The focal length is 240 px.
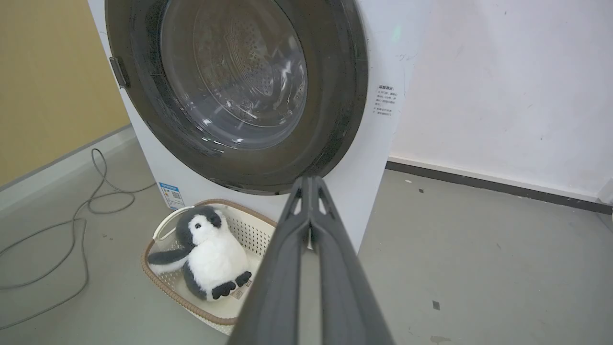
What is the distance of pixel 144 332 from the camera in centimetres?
49.9

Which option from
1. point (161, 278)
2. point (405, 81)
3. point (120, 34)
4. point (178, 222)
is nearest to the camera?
point (405, 81)

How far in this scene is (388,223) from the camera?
0.789m

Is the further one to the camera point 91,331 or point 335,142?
point 91,331

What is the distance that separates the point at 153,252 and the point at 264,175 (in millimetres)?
297

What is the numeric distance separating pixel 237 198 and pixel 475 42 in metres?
0.837

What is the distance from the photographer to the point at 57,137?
85.7cm

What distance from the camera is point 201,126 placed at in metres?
0.517

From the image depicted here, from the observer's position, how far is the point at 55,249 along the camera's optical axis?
65.0 centimetres

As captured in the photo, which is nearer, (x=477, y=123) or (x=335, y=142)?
(x=335, y=142)

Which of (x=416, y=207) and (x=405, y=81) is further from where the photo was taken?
(x=416, y=207)

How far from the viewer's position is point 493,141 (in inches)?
32.84

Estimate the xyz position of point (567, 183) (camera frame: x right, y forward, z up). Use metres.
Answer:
(0.999, 0.843, -0.052)

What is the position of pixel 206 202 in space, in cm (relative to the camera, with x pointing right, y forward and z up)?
(-26.1, 61.2, -8.5)

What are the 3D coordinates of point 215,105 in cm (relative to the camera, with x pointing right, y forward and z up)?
(-19.8, 51.6, 14.4)

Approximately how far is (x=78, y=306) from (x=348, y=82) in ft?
2.576

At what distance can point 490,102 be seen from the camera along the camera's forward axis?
2.524 feet

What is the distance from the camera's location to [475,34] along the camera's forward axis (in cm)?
68.0

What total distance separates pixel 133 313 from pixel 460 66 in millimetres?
1140

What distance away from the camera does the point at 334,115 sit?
1.177ft

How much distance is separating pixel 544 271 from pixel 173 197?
1128 millimetres

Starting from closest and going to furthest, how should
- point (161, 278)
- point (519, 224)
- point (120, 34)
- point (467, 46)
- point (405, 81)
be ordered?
1. point (405, 81)
2. point (120, 34)
3. point (161, 278)
4. point (467, 46)
5. point (519, 224)

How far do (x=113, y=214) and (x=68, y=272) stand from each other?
0.215 m
